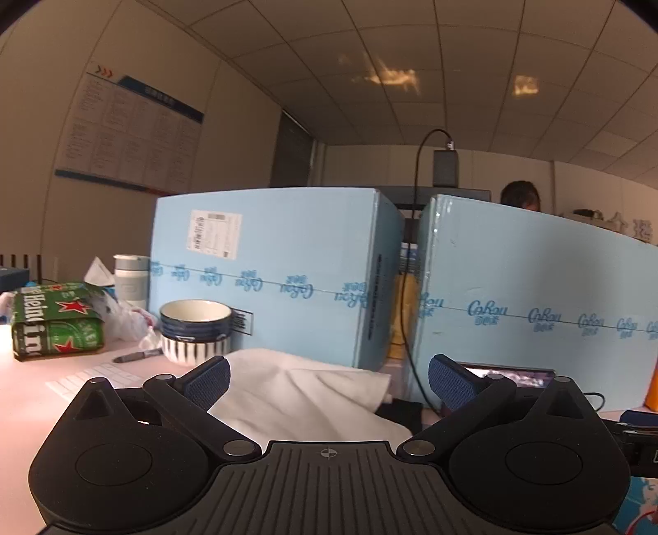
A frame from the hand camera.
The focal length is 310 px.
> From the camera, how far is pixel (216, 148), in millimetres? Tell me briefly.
Pixel (216, 148) is at a depth of 2443 millimetres.
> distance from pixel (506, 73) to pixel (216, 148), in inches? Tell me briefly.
Pixel (506, 73) and pixel (216, 148) sit about 104.7 inches from each other.
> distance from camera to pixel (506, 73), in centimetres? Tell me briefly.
The camera sees pixel (506, 73) at a depth of 183.6 centimetres.
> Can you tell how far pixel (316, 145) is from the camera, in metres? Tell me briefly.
The camera sees pixel (316, 145) at a depth of 4.307 metres.
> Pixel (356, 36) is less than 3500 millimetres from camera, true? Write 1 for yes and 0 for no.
1
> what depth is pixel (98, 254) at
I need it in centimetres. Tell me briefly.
The distance from the camera to pixel (98, 254) is 157.1 centimetres.
